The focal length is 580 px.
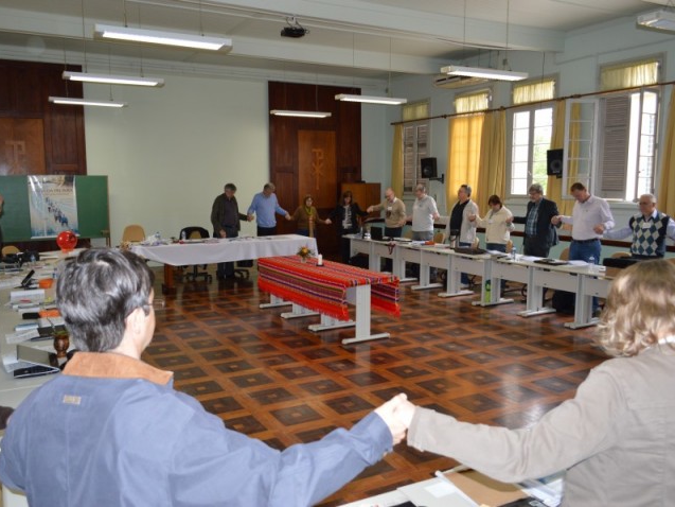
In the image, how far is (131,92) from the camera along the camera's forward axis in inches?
413

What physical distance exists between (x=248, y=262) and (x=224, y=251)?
2882mm

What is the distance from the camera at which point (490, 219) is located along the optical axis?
8337 millimetres

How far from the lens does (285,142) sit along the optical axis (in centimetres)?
1215

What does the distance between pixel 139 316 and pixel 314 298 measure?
499 centimetres

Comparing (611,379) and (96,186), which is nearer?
(611,379)

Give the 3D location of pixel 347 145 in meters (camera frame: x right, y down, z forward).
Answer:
(0.21, -2.41, 12.88)

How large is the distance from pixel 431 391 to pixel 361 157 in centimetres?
915

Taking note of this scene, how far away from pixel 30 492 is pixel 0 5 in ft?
26.1

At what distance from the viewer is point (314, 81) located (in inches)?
485

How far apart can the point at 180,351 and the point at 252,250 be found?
284 centimetres

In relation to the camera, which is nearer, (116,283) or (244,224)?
(116,283)

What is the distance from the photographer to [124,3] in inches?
277

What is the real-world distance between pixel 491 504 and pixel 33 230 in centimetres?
954

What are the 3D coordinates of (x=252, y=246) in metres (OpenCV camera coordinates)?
(-1.23, -0.10, 8.32)

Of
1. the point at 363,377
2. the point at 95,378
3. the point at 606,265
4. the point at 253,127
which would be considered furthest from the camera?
the point at 253,127

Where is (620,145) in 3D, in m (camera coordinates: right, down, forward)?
(3.99, -1.52, 8.18)

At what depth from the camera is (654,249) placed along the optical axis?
21.1 ft

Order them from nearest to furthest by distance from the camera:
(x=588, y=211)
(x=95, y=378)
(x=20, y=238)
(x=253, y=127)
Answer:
(x=95, y=378), (x=588, y=211), (x=20, y=238), (x=253, y=127)

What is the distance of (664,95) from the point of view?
7.56 m

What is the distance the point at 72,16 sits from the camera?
768cm

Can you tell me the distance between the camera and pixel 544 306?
7737 millimetres

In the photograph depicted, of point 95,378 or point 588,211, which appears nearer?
point 95,378
